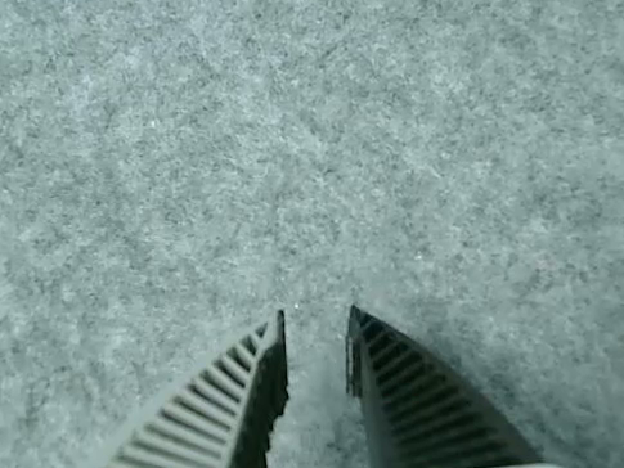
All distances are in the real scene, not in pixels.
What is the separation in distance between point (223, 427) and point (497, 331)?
9.6cm

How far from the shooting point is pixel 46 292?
18.1 centimetres

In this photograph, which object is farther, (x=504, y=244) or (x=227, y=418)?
(x=504, y=244)

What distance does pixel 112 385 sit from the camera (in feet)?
0.566

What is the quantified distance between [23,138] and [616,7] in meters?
0.193

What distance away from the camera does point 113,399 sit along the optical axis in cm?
17.2

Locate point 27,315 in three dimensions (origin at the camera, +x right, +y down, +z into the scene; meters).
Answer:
(-0.085, 0.024, 0.180)

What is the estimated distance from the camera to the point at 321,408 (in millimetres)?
165

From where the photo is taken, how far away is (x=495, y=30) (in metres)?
0.182

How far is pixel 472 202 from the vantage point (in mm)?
171

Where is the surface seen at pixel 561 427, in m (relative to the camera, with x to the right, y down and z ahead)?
(0.067, 0.052, 0.156)

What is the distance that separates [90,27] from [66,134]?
0.038 meters

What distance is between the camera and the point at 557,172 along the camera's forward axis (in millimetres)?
170

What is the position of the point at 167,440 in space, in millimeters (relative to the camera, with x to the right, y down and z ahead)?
(-22, 31, 90)

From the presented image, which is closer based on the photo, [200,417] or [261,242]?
[200,417]

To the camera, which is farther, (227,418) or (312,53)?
(312,53)

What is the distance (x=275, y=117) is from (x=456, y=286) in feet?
0.250

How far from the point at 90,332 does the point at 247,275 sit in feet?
0.161

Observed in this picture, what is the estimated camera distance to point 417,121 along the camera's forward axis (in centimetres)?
17.9

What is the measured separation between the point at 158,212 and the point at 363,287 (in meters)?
0.067

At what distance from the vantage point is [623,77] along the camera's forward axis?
6.86 inches
